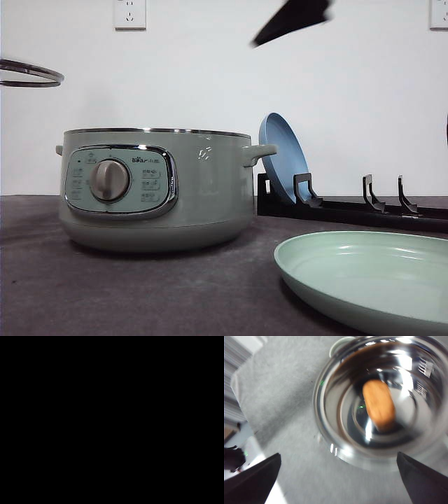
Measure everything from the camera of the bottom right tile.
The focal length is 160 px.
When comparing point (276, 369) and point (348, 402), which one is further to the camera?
point (276, 369)

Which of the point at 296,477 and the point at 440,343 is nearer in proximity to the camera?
the point at 440,343

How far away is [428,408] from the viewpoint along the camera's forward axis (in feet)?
0.97

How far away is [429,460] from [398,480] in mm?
73

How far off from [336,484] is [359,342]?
30.6cm

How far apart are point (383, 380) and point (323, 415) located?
15.7 centimetres

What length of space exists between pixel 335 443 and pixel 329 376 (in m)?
0.13

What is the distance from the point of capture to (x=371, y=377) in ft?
1.12

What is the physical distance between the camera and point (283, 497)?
1.325 feet

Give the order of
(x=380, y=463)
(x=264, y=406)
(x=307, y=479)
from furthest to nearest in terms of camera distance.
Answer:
(x=264, y=406) → (x=307, y=479) → (x=380, y=463)

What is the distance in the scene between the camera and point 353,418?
35.3 cm

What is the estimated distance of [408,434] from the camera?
12.76 inches

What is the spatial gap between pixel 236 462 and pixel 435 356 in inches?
21.75

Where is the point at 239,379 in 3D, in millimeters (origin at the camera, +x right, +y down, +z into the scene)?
(-400, -161, 641)

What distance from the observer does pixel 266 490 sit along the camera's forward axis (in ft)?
0.31

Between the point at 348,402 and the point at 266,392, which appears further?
the point at 266,392

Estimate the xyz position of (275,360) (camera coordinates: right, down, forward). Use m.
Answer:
(-0.238, -0.220, 0.598)

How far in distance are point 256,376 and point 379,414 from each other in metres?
0.52

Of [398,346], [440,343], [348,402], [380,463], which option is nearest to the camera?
[380,463]

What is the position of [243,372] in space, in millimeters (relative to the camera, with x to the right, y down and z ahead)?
(-392, -193, 650)

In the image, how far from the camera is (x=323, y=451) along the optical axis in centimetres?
40.6

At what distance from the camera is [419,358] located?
0.27 meters

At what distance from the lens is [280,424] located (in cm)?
48.7
